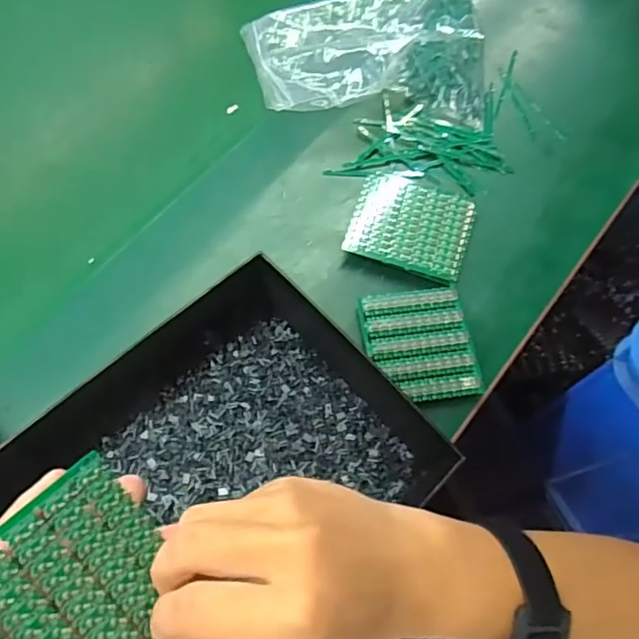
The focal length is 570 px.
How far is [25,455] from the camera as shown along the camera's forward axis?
0.349 metres

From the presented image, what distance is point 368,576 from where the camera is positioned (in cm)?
22.7

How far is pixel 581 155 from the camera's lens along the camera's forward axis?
0.528m

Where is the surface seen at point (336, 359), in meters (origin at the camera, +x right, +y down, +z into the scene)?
(0.012, 0.028, 0.401)

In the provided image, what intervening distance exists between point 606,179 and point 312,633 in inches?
18.72

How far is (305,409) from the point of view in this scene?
1.256 feet

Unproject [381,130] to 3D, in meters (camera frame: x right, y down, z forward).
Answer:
(0.057, -0.173, 0.521)

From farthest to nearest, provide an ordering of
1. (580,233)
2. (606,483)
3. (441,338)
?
(606,483)
(580,233)
(441,338)

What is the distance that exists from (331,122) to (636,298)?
0.568 meters

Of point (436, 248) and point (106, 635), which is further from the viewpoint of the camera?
point (436, 248)

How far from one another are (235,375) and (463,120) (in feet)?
1.077

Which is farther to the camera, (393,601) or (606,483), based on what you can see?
(606,483)

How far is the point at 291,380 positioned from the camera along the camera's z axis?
1.281 feet

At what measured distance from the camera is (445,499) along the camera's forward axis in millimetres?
999

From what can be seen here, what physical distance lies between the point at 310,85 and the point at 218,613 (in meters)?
0.425

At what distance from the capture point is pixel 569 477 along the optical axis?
74.2cm

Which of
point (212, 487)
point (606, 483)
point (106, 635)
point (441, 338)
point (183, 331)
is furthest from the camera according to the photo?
point (606, 483)

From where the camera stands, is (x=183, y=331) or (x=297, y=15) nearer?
(x=183, y=331)

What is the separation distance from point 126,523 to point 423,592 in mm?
136

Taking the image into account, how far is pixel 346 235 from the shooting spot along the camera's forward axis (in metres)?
0.478

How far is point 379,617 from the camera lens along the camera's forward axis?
22.9 cm

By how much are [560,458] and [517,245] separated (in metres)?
0.378

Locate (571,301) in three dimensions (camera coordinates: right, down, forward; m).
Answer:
(0.373, -0.027, 0.840)
